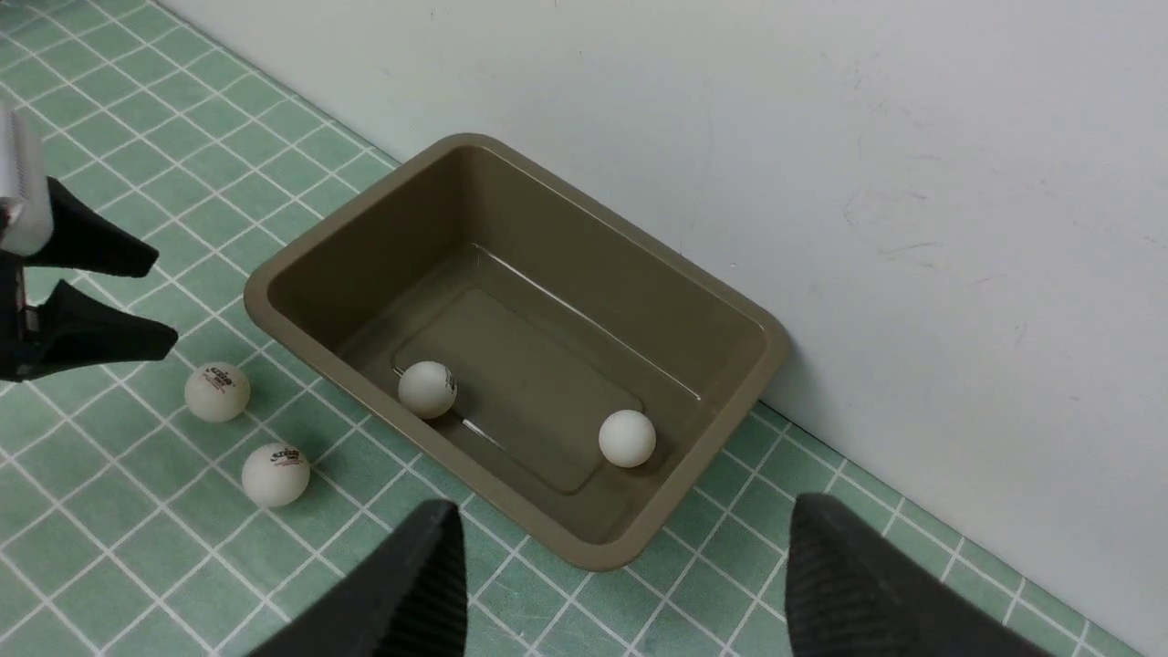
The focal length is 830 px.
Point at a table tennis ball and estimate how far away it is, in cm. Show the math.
Pixel: (626, 430)
Edges: (627, 410), (627, 467)
Apparent span = 467 − 410 = 57 px
Actual span ≈ 3.9 cm
Distance from the camera = focal length × actual span ÷ apparent span = 830 × 3.9 ÷ 57 = 56.8 cm
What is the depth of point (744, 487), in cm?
59.6
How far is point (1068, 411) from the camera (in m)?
0.480
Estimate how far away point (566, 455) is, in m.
0.588
